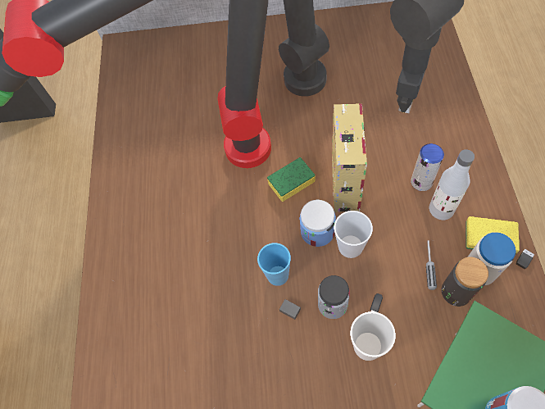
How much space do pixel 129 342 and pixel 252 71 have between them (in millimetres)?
627

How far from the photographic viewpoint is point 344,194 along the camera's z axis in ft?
3.65

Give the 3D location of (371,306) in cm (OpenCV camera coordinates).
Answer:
(21.5, 22.0, 107.1)

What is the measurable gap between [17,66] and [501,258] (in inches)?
37.35

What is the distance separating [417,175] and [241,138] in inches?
16.53

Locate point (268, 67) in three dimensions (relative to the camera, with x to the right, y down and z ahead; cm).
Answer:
(-1.1, -38.7, 141.9)

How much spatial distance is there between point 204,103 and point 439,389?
927mm

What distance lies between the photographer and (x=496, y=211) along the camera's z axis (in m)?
1.16

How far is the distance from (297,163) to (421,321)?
0.47 metres

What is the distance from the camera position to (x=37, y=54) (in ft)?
2.80

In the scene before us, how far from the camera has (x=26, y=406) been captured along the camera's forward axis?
5.899 ft

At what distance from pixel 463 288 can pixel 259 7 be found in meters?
0.65

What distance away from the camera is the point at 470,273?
3.134 ft

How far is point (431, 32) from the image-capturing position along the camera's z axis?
2.782 ft

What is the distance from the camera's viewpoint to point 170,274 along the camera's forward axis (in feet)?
3.80

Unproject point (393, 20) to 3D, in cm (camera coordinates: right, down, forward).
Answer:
(22.0, -33.4, 89.4)

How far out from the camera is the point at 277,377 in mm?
1031

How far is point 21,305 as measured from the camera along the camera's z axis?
1.97 metres
